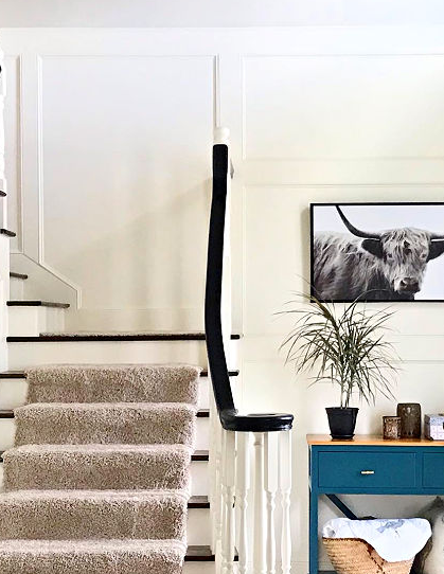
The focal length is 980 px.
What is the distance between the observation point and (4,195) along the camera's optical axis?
4728 mm

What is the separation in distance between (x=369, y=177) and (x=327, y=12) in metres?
0.93

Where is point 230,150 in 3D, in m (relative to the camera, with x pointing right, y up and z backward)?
(0.05, 0.74, -5.40)

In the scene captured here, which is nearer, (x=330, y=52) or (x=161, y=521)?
(x=161, y=521)

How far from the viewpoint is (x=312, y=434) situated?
209 inches

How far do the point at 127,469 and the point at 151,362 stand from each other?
2.49 feet

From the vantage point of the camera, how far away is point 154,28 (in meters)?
5.49

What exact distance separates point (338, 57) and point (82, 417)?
251 cm

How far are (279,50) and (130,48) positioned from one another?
32.4 inches

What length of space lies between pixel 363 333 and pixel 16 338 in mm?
1790

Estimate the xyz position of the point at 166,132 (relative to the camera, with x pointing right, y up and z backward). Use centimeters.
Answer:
(-31, 86, -552)

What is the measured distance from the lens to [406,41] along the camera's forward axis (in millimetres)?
5400

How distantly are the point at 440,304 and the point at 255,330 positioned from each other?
3.32 ft

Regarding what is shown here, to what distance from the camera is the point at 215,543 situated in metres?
3.70

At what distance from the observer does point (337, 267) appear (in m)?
5.32

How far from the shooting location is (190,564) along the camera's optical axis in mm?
3713

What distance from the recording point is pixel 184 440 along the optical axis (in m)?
4.16

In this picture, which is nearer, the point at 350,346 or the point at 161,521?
the point at 161,521

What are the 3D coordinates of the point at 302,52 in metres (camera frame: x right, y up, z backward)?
(0.44, 1.29, -5.43)

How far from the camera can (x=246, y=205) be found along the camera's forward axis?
5402mm
